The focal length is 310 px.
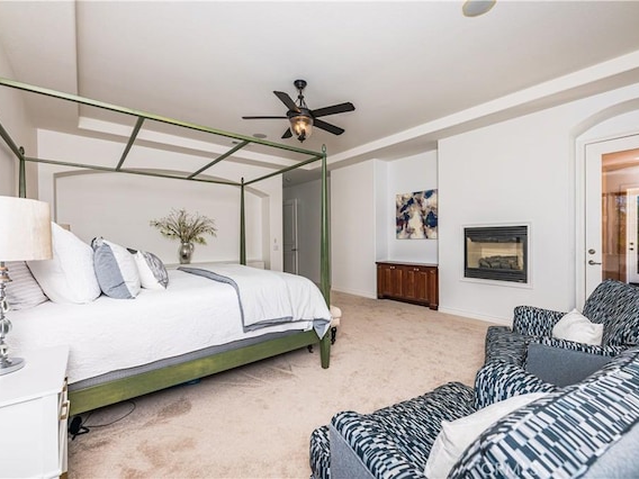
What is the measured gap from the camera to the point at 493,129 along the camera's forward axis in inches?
156

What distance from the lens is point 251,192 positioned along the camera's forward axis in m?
6.12

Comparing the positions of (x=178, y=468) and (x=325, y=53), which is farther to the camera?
(x=325, y=53)

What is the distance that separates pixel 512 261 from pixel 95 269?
4292 millimetres

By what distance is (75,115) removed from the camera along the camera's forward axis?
11.8ft

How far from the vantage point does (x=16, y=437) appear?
43.3 inches

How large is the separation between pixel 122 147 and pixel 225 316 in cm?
372

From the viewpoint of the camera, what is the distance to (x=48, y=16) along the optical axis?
81.6 inches

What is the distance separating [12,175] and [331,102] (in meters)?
3.13

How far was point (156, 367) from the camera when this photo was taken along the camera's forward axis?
1.97 m

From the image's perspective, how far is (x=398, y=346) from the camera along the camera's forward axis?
318 cm

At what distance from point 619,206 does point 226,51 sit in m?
4.21

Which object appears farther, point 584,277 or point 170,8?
point 584,277

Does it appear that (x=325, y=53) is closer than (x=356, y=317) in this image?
Yes

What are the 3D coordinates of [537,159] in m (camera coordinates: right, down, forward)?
(2.57, -0.95, 3.59)

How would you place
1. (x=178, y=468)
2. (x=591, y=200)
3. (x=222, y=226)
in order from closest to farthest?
(x=178, y=468)
(x=591, y=200)
(x=222, y=226)

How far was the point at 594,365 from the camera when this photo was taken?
4.79 ft

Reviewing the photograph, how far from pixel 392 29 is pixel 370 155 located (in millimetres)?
3108

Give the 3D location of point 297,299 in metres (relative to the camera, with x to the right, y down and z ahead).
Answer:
(-0.18, 0.50, 2.61)

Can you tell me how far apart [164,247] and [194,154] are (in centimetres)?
160

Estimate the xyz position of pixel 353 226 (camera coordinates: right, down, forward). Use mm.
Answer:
(684, -253, 6093)

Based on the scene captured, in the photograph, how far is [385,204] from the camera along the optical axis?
5824mm

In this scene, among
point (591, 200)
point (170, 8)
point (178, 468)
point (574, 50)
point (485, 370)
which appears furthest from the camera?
point (591, 200)
